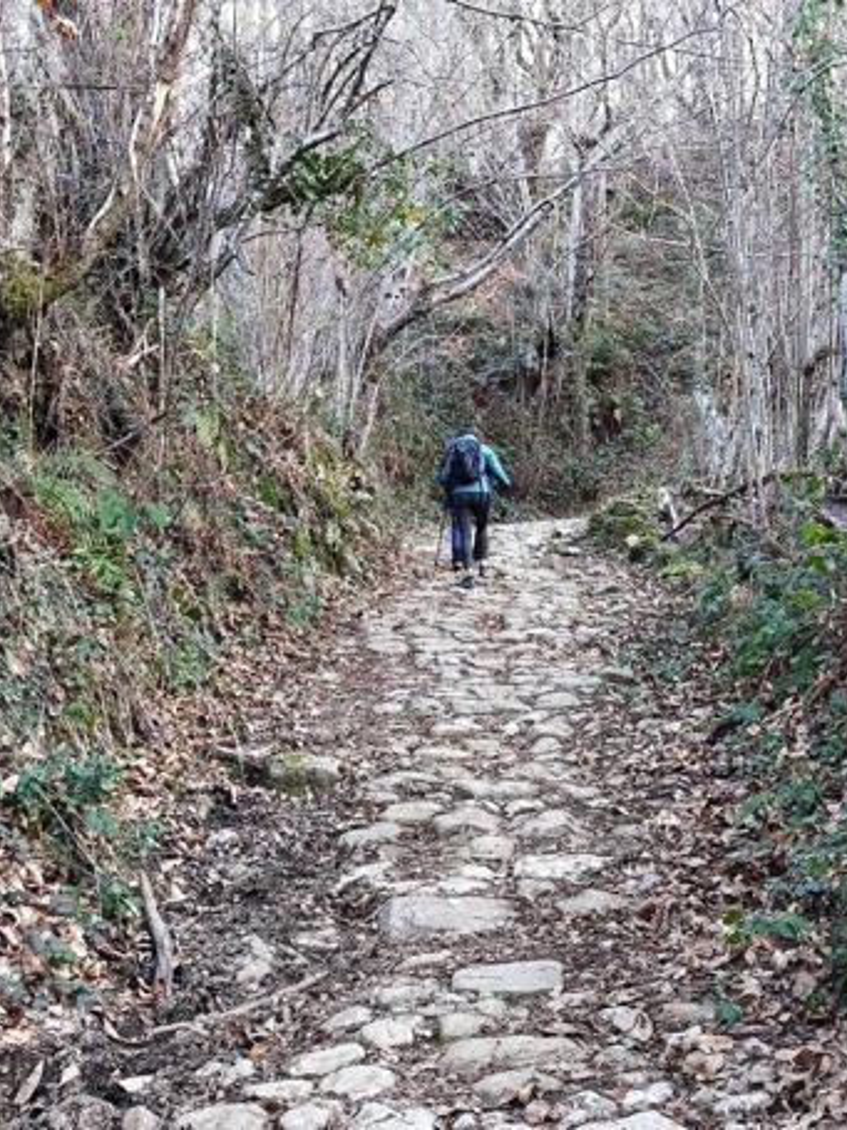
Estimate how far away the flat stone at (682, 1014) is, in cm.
397.5
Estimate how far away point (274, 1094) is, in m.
3.664
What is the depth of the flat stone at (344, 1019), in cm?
411.3
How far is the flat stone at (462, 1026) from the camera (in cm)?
400.2
